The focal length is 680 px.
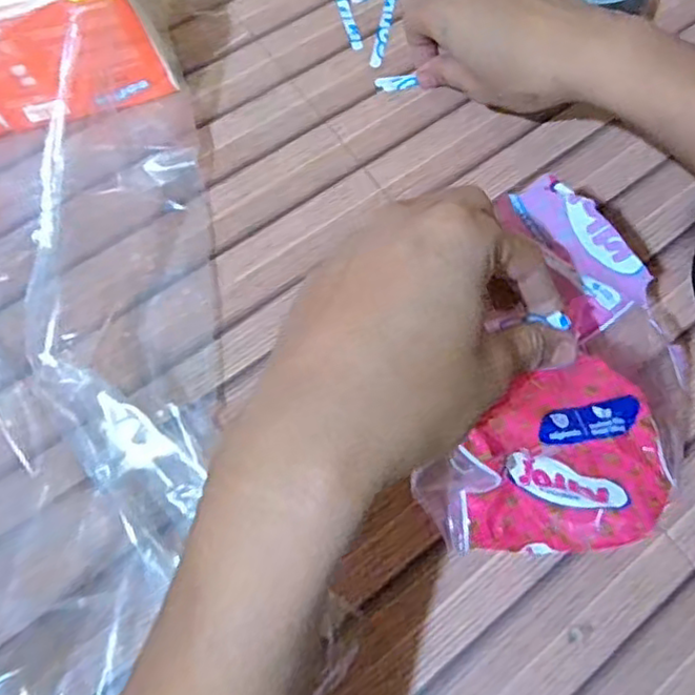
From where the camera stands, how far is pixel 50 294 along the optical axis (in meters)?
0.363

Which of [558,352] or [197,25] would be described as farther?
[197,25]

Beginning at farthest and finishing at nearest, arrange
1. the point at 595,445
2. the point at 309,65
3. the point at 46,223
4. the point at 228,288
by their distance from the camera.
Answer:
the point at 309,65
the point at 228,288
the point at 46,223
the point at 595,445

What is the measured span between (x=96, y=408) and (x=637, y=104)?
300mm

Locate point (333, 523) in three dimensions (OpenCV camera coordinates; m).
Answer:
(-0.001, 0.045, 0.203)

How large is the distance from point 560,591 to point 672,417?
0.099 m

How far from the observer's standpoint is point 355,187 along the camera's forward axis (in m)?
0.406

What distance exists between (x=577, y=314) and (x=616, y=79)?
0.125 m

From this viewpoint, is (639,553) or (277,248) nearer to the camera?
(639,553)

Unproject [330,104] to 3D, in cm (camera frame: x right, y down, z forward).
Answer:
(-1.0, -15.7, 42.9)

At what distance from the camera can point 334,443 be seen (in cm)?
20.4

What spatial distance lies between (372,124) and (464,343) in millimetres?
240

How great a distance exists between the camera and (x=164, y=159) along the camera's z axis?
16.56 inches

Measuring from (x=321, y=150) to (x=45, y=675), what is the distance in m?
0.278

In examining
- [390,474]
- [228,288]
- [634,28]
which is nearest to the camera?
[390,474]

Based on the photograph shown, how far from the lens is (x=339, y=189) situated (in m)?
0.408

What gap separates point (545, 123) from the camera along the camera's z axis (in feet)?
1.323

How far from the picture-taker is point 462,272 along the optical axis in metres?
0.222

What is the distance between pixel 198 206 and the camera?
418mm

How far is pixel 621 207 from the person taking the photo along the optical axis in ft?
1.233

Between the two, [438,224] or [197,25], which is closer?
[438,224]

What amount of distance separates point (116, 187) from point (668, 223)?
311mm

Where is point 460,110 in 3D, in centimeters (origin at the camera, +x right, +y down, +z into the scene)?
(7.2, -15.2, 41.4)
